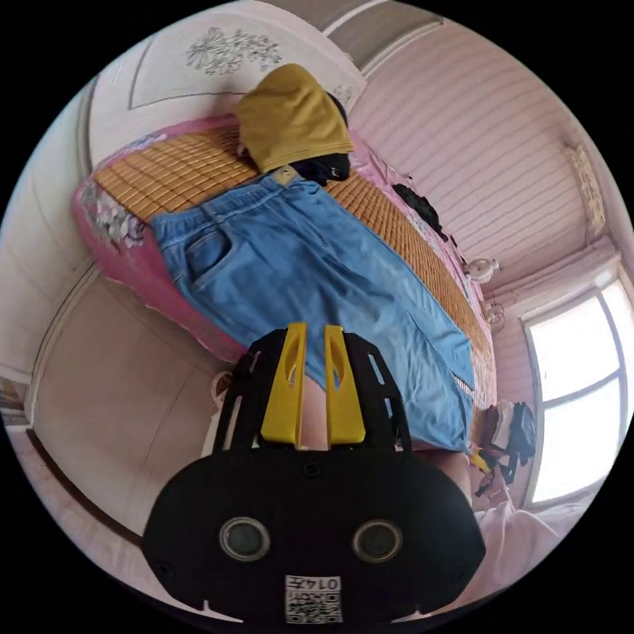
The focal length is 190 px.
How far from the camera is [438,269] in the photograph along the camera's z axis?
88.9 cm

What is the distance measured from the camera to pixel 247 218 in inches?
11.36

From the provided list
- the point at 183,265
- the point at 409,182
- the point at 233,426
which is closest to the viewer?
the point at 233,426

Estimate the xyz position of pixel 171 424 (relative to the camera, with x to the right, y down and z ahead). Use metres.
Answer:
(-0.587, 0.399, 0.532)

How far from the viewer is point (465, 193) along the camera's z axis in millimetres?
1379

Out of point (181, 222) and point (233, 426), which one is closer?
point (233, 426)

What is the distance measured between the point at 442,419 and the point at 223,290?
2.176 feet

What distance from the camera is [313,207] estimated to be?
40.5cm

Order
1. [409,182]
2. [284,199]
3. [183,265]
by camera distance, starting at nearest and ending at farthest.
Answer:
[183,265]
[284,199]
[409,182]

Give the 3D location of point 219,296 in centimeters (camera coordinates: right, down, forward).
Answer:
(-14.3, -3.8, 24.2)

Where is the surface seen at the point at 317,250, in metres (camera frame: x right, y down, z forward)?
(-0.005, -0.144, 0.355)

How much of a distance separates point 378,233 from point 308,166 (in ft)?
1.06

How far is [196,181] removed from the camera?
278 millimetres

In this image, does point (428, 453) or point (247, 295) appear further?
point (428, 453)

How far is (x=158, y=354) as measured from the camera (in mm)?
587

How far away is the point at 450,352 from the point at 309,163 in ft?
2.69

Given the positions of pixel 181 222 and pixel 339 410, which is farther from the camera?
pixel 181 222

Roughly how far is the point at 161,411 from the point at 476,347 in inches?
66.96

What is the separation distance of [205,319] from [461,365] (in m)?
0.92

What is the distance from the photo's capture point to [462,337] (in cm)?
75.9

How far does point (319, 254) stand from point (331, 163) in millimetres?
342

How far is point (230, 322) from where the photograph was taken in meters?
0.25

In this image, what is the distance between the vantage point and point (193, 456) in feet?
1.74
